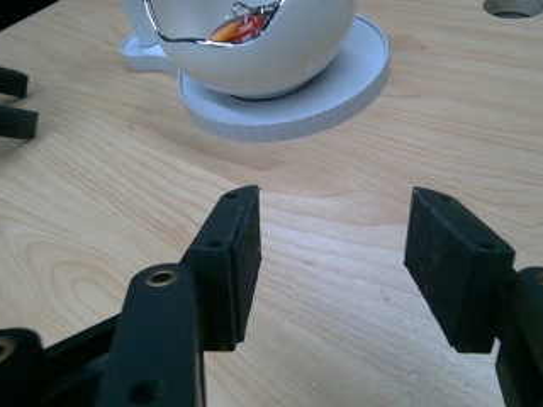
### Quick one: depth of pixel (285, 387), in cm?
15.6 centimeters

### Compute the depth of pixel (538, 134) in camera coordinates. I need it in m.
0.207 meters

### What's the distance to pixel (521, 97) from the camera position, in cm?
22.9 centimeters

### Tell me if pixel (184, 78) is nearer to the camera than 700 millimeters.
yes

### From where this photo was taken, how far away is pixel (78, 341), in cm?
6.8 centimeters

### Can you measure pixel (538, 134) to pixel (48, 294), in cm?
29.8 centimeters

